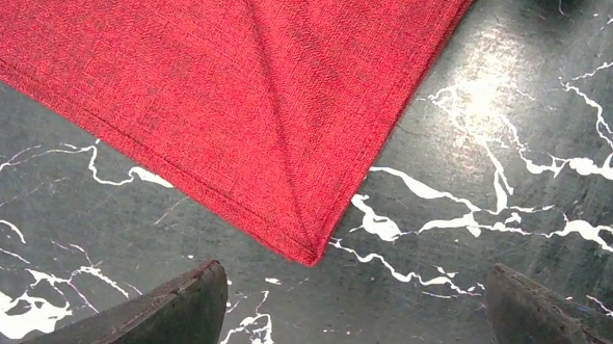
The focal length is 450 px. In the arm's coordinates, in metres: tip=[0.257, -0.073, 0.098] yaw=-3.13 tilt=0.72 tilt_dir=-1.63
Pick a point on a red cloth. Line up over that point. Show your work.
Red cloth: at (236, 70)
Spot straight below the gripper: (346, 225)
Offset right in the image ≈ -0.053 m
Offset up in the image ≈ 0.077 m
Image right, in the arm's axes = (cos(yaw), sin(yaw)) = (cos(-3.13), sin(-3.13)) = (-1.000, -0.012)
Image up, in the arm's axes = (-sin(yaw), cos(yaw)) = (0.012, -1.000)
Move = offset right · image right + offset up · image up = -0.053 · (-1.000, -0.012) + 0.077 · (0.012, -1.000) = (0.054, -0.076) m
New position = tip + move = (0.257, -0.073) + (0.054, -0.076) = (0.311, -0.149) m
Length of the move = √(0.054² + (-0.076)²) = 0.093 m
Lined up to begin with (within 0.02 m)? 0.093 ≥ 0.02, so no
